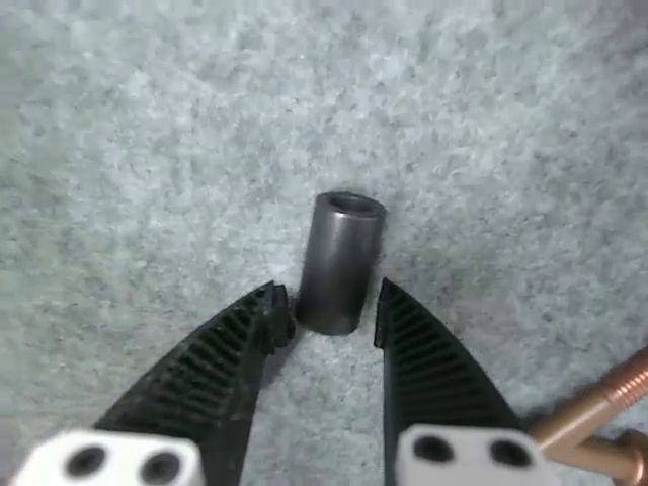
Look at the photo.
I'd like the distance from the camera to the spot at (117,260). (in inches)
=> 5.1 in
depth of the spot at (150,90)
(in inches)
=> 4.3 in
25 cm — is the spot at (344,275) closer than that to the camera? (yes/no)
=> yes
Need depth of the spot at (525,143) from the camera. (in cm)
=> 10.7 cm
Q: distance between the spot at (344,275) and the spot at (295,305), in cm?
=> 2.4 cm
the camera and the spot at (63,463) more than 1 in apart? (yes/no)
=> yes
